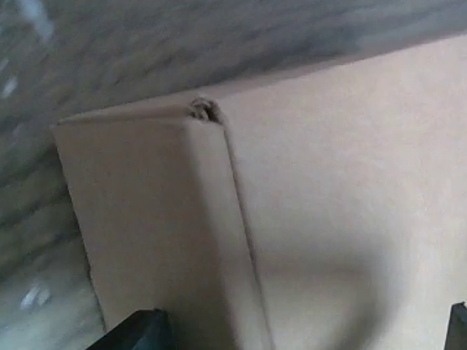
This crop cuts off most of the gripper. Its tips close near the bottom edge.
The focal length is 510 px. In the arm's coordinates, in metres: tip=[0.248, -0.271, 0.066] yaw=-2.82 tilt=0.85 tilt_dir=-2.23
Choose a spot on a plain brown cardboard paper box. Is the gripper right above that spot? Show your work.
Plain brown cardboard paper box: pixel (308, 214)
Spot straight below the gripper: (310, 338)
Error right in the picture ≈ -0.003 m
Error up in the picture ≈ 0.024 m
Picture right, in the arm's axes = (cos(yaw), sin(yaw)) = (cos(-2.82), sin(-2.82)) = (-0.949, -0.316)
Picture up, in the arm's axes = (-sin(yaw), cos(yaw)) = (0.316, -0.949)
Move = error right × picture right + error up × picture up = -0.003 × (-0.949, -0.316) + 0.024 × (0.316, -0.949) = (0.010, -0.022) m
New position = tip + move = (0.248, -0.271) + (0.010, -0.022) = (0.258, -0.293) m
Length of the move = √(0.010² + (-0.022)²) = 0.024 m
Lined up (within 0.02 m)? 0.024 ≥ 0.02, so no
